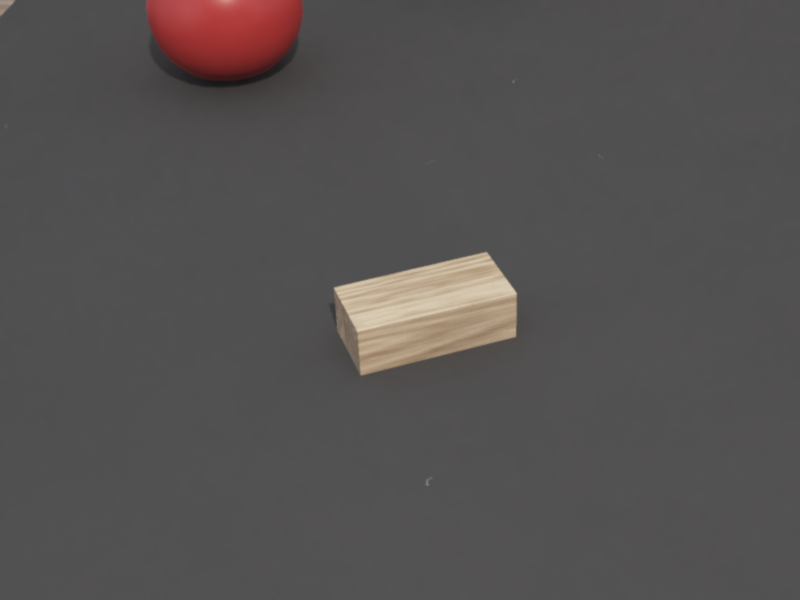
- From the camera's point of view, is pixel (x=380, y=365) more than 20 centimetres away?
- Yes
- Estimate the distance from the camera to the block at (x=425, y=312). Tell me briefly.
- The depth is 40.1 centimetres.
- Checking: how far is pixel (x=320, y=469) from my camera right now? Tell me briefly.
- About 37.2 centimetres.
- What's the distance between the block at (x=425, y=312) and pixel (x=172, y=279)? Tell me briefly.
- roughly 9.7 centimetres
